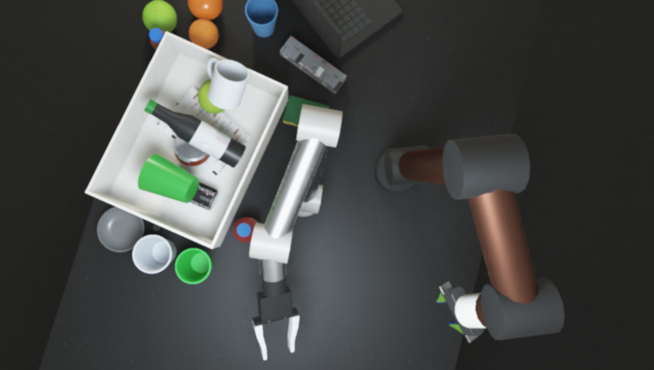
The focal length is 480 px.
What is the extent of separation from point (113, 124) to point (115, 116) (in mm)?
37

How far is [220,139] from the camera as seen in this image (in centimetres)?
108.9

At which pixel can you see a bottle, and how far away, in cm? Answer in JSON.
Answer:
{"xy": [199, 134], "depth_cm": 107.0}

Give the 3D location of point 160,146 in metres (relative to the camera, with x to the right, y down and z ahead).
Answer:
(-0.407, -0.095, 1.181)

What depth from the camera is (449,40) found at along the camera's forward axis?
49.64 inches

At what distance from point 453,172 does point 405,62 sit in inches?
25.79

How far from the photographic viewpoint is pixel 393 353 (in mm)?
1183

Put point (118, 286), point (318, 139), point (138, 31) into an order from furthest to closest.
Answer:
point (138, 31) → point (118, 286) → point (318, 139)

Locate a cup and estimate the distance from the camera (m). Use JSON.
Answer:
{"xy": [153, 253], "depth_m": 1.158}

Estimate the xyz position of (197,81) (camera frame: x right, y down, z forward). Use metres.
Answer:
(-0.322, -0.258, 1.201)

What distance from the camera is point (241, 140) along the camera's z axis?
3.885 feet

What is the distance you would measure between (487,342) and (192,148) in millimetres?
1592

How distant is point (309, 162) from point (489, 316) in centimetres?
38.4

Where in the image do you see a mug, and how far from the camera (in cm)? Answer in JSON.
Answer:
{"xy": [224, 88], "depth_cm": 103.6}

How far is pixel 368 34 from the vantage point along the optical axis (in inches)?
48.57

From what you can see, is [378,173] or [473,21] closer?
[378,173]

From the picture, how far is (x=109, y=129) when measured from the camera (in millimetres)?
2047

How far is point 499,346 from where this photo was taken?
209.0cm

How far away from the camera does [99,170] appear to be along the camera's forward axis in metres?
1.053

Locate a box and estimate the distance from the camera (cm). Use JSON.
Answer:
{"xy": [312, 65], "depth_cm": 119.1}

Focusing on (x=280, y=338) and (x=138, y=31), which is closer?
(x=280, y=338)
